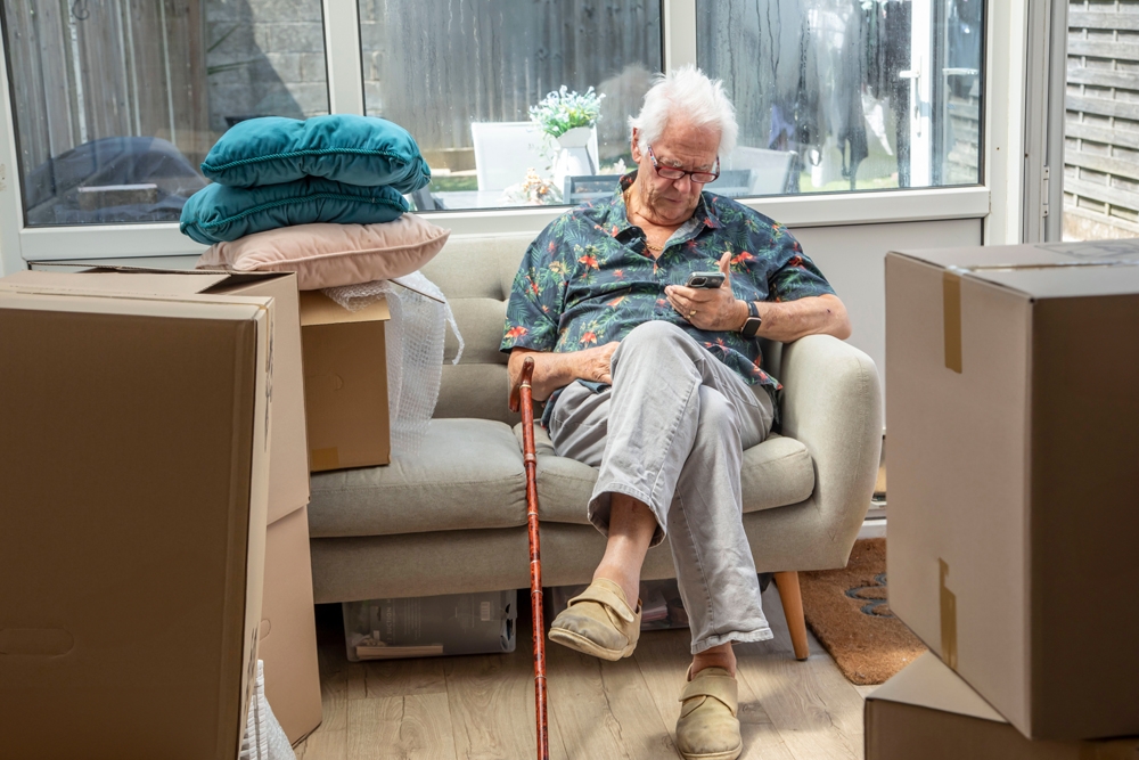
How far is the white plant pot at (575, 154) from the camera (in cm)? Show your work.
Edges: (563, 133), (563, 189)
Real size ~ 12.4 cm
Apparent size = 189 - 133 = 56 px
Focal length ~ 2320 px
Distance = focal length * real size / apparent size = 2320 * 12.4 / 56 = 513.7 cm
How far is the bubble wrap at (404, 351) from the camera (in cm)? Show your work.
Edges: (345, 285), (416, 452)
Real size ~ 34.7 cm
Apparent size = sqrt((416 - 345)**2 + (452 - 285)**2) = 181 px
Distance = focal length * real size / apparent size = 2320 * 34.7 / 181 = 444.8 cm
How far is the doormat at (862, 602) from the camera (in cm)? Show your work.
Edges: (856, 540), (904, 667)
Real size ~ 26.5 cm
Apparent size = sqrt((904 - 856)**2 + (667 - 540)**2) = 136 px
Distance = focal length * real size / apparent size = 2320 * 26.5 / 136 = 452.1 cm
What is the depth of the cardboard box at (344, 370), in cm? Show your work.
Edges: (321, 291), (322, 471)
Real size ~ 33.4 cm
Apparent size = sqrt((322 - 321)**2 + (471 - 291)**2) = 180 px
Distance = focal length * real size / apparent size = 2320 * 33.4 / 180 = 430.5 cm
